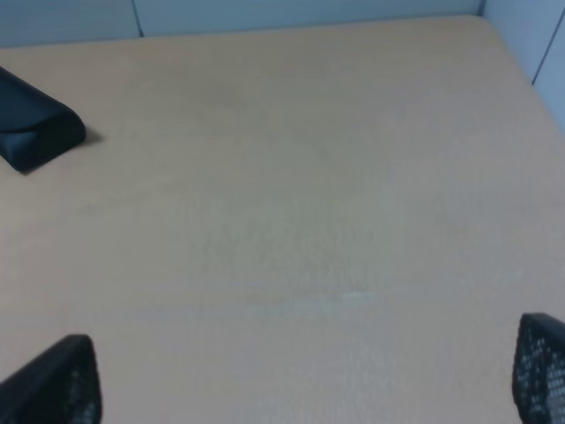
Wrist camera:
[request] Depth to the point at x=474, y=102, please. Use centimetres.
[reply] 57.0 centimetres.
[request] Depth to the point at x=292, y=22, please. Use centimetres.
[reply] 68.0 centimetres.
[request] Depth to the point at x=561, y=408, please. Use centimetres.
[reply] 10.6 centimetres.
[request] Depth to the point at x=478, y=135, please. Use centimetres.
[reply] 53.3 centimetres.
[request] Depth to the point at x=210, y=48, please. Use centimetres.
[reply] 65.4 centimetres.
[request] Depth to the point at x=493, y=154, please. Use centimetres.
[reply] 51.5 centimetres.
